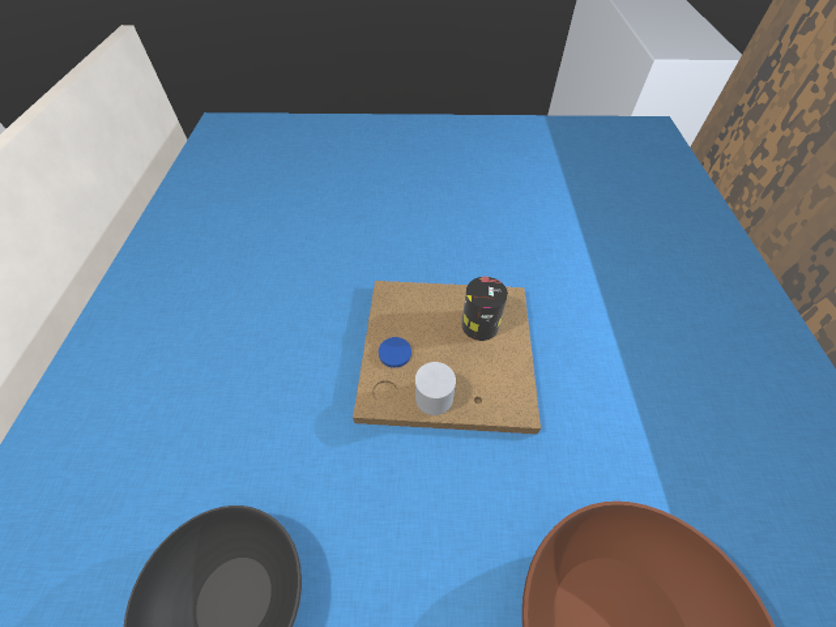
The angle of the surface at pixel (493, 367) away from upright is 90°.
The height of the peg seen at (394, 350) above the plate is 0.6 cm.
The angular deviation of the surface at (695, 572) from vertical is 32°.
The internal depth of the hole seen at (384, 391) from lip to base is 0.4 cm.
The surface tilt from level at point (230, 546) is 33°.
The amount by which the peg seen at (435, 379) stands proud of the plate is 3.9 cm.
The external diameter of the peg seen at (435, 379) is 3.9 cm.
